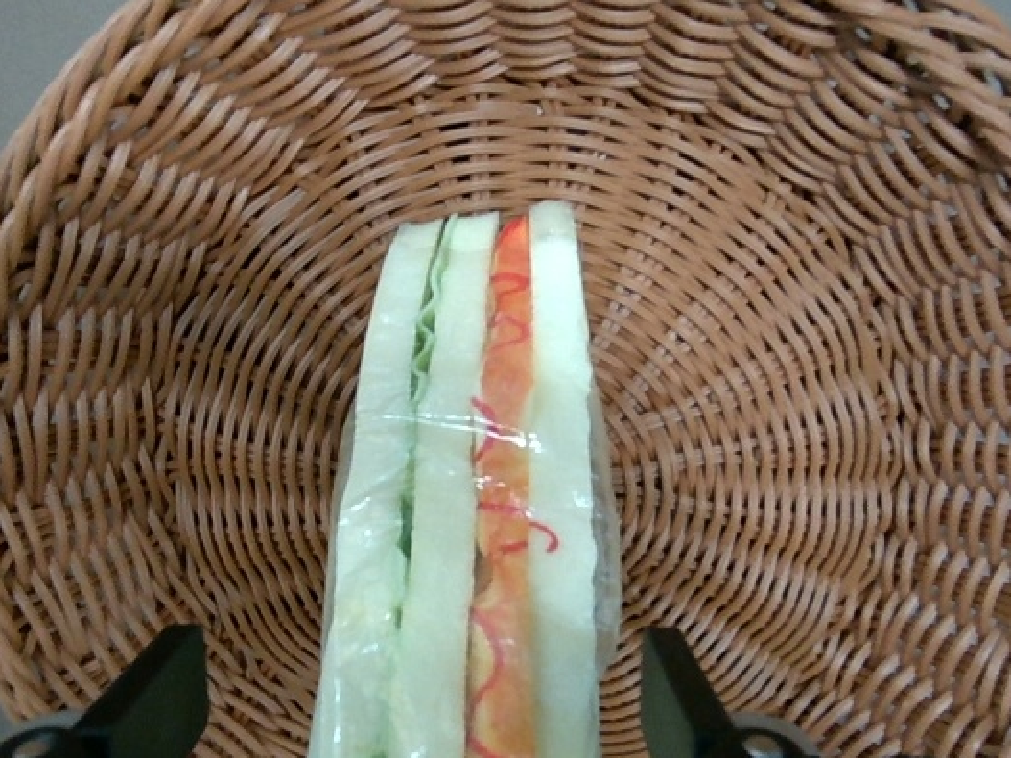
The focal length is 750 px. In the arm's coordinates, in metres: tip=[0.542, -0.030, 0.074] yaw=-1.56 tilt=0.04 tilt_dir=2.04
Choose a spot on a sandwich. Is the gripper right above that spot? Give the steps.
Sandwich: at (470, 582)
Going straight down, the gripper lands at: (429, 639)
Error right in the picture: about 0.011 m
Error up in the picture: about 0.024 m
Picture right, in the arm's axes = (cos(yaw), sin(yaw)) = (cos(-1.56), sin(-1.56)) = (0.011, -1.000)
Picture up, in the arm's axes = (-sin(yaw), cos(yaw)) = (1.000, 0.011)
Move = error right * picture right + error up * picture up = 0.011 * (0.011, -1.000) + 0.024 * (1.000, 0.011) = (0.024, -0.011) m
Goal = tip + move = (0.542, -0.030) + (0.024, -0.011) = (0.566, -0.041) m
Length of the move = sqrt(0.024^2 + (-0.011)^2) = 0.026 m
Lined up (within 0.02 m)? 0.026 >= 0.02, so no
